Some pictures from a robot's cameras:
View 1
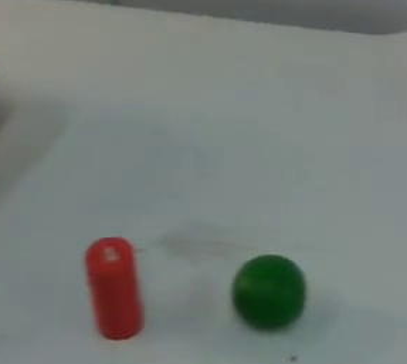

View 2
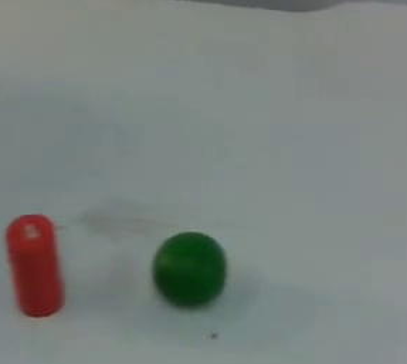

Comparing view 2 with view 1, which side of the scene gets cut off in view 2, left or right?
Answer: Left.
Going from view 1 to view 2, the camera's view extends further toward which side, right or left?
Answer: Right.
